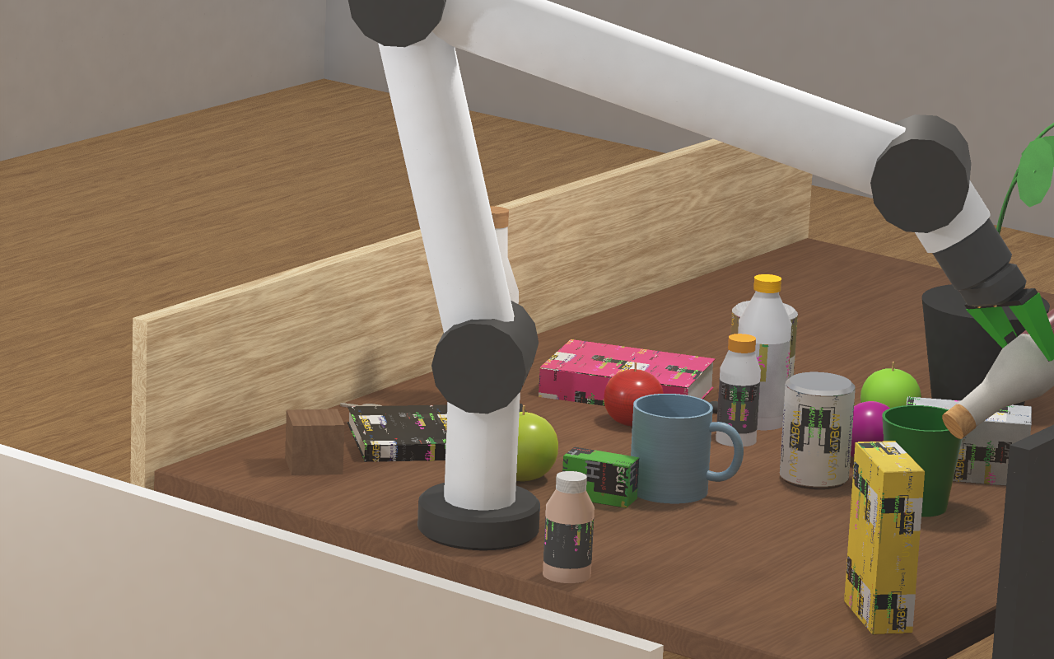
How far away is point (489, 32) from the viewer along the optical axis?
3880 millimetres

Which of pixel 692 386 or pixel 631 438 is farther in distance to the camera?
pixel 692 386

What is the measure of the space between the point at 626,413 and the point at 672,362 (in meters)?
0.17

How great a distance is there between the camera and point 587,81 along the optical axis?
3.88 metres

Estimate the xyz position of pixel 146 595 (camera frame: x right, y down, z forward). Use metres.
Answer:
(-0.355, 0.249, 3.733)

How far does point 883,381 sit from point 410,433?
1.771 ft

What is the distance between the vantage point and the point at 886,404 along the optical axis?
4422 mm

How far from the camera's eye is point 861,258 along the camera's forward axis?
16.781ft

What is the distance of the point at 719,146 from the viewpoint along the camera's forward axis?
4.99 m

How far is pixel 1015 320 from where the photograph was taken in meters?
4.42

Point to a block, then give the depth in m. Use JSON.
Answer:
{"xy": [314, 441], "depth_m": 4.200}

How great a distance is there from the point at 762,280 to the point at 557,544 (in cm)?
58.5

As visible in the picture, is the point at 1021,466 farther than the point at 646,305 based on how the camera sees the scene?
No

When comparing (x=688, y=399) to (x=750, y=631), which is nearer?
(x=750, y=631)

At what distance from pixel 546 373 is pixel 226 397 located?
0.40m

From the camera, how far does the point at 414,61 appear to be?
3897mm

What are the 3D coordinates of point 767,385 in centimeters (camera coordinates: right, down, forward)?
(26.6, 6.1, 440.5)

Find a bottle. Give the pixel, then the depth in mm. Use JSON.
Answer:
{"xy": [1005, 384], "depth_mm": 3905}

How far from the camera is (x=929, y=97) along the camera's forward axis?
25.814 feet
